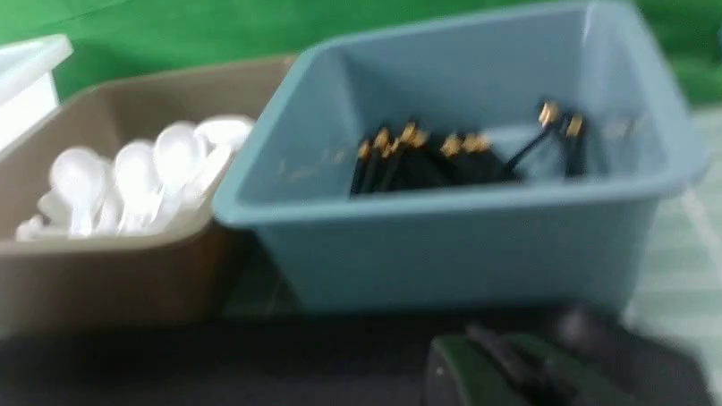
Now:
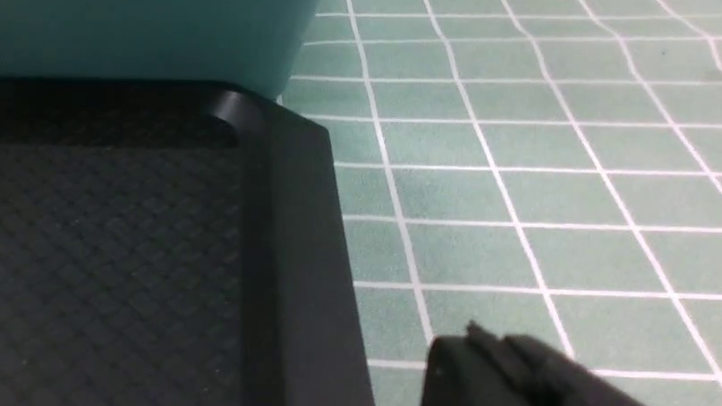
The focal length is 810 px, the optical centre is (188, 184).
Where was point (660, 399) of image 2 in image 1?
out of view
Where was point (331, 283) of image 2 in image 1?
out of view
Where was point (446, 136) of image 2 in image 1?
out of view
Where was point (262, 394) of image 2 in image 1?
out of view
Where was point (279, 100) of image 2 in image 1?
[629, 314]
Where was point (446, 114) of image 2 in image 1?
out of view
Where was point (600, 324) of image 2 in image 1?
out of view
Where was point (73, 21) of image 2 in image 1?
[399, 262]
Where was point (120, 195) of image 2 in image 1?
out of view
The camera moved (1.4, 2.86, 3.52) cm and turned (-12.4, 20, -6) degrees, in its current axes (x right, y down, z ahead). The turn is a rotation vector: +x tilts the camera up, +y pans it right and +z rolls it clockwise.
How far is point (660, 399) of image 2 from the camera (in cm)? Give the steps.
Match in image 1: out of view, so can't triangulate
Depth ~ 28.0 cm
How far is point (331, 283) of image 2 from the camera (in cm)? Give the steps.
Match in image 1: out of view, so can't triangulate
Depth ~ 28.3 cm
